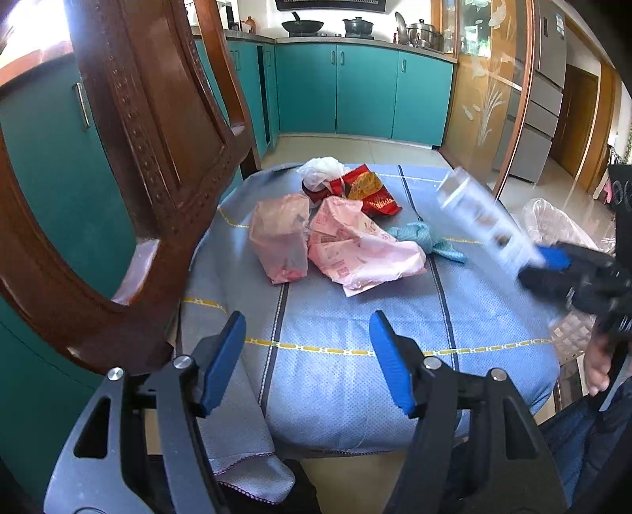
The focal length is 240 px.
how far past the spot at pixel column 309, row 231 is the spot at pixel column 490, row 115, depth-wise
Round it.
Depth difference is 65 centimetres.
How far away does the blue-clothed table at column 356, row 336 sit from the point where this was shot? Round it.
Approximately 20 centimetres.
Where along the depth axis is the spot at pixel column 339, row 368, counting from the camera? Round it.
About 18 centimetres from the camera.
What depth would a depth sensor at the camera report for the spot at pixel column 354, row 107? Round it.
Estimated at 146 centimetres.
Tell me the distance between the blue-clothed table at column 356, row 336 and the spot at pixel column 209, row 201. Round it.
I get 19 centimetres.
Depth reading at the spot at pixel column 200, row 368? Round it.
Roughly 7 centimetres.
